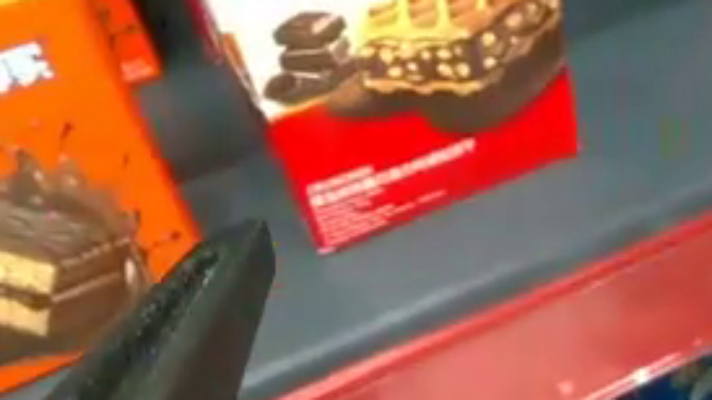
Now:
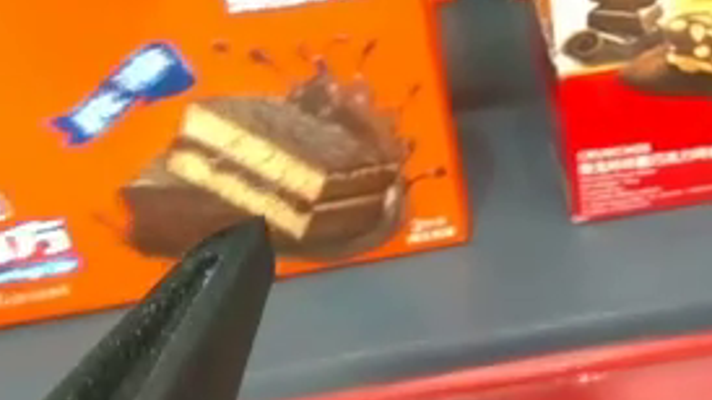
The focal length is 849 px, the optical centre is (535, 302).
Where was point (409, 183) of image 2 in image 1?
[146, 252]
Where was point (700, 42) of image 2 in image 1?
[391, 64]
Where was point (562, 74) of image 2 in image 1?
[271, 117]
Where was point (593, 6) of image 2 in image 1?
[282, 49]
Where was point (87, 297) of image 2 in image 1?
out of view
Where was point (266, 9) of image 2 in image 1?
out of view
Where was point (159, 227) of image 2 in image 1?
out of view
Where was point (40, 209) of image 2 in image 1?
out of view
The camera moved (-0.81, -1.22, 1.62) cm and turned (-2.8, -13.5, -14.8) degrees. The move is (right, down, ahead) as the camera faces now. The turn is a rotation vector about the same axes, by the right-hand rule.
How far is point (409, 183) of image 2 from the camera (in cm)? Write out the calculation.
In image 1: (146, 252)
Lens distortion: small
With the camera's turn undone = (146, 252) rotated by (2.8, 13.5, 14.8) degrees = (393, 149)
Shift in y = 149 - 183 = -34 px
Pixels from centre = 149 - 302 = -153 px
Depth = (focal length · move down - pixels from centre · move ahead) / shift = (849 · (-1.22) - (-153) · 1.62) / (-34) = (-1035.78 - (-247.86)) / (-34) = -787.92 / (-34) = 23.2 cm
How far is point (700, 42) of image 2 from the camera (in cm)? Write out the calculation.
In image 1: (391, 64)
Lens distortion: small
With the camera's turn undone = (391, 64) rotated by (2.8, 13.5, 14.8) degrees = (661, 16)
Shift in x = 661 - 700 = -39 px
Pixels from centre = 661 - 535 = 126 px
Depth = (focal length · move right - pixels from centre · move ahead) / shift = (849 · (-0.81) - 126 · 1.62) / (-39) = (-687.69 - 204.12) / (-39) = -891.81 / (-39) = 22.9 cm
